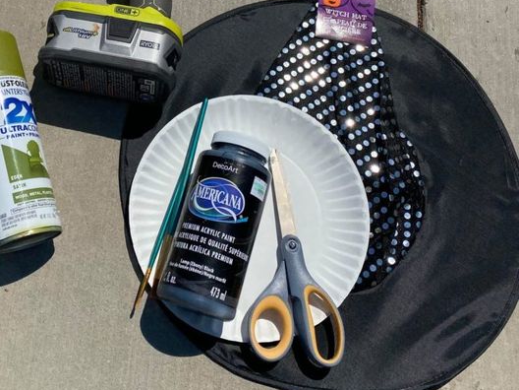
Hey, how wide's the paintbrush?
1.2 cm.
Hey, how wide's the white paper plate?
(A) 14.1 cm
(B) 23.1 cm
(B)
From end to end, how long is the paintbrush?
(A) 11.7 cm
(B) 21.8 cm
(B)
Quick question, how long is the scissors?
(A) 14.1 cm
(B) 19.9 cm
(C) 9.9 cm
(B)
